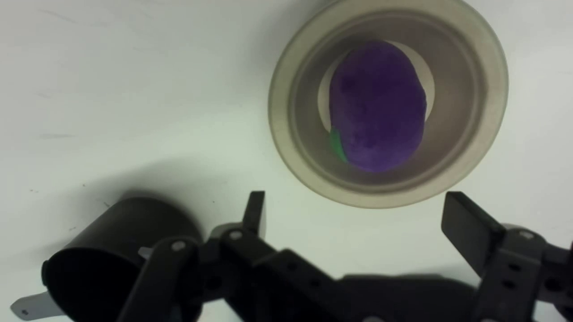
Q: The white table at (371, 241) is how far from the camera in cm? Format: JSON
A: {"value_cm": 32.2}
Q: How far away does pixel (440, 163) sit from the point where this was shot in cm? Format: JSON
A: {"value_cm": 23.7}
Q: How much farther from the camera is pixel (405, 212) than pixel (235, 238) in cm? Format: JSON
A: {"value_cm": 18.9}
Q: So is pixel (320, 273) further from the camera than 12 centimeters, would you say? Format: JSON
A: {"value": false}
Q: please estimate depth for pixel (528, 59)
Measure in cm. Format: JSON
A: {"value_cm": 23.6}
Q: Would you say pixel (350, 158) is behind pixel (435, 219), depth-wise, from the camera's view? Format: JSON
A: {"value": false}
